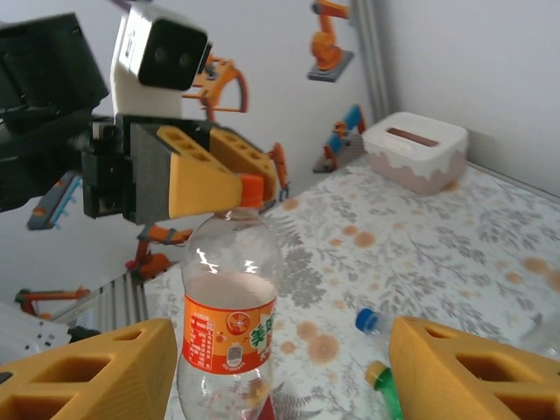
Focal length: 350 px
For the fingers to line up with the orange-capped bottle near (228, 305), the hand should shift 3.0 cm to the left.
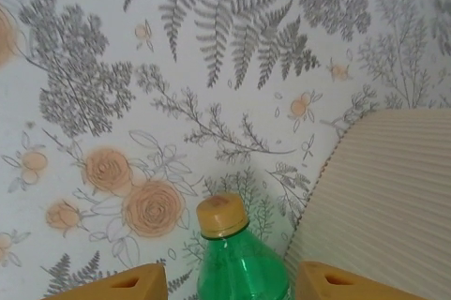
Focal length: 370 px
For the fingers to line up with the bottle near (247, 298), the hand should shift 1.0 cm to the right.
